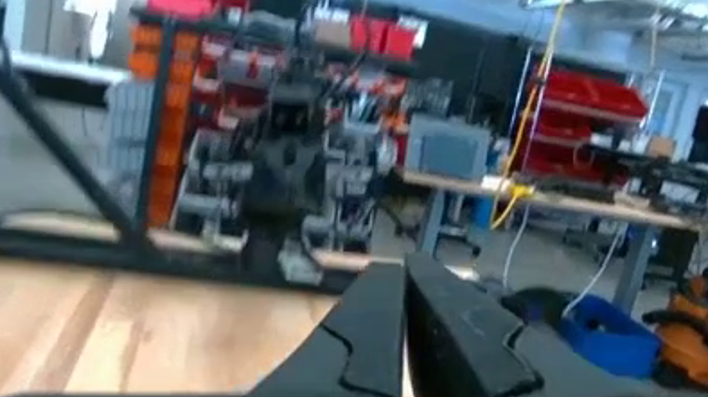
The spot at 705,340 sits 2.53 metres from the camera.
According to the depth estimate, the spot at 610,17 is 4.98 metres from the camera.
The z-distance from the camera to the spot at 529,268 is 3.62 metres.
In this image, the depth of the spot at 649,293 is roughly 3.41 metres.
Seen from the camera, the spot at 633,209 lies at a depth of 2.71 metres.
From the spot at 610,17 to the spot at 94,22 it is 4.28 metres.
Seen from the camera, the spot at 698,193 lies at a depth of 3.46 metres.
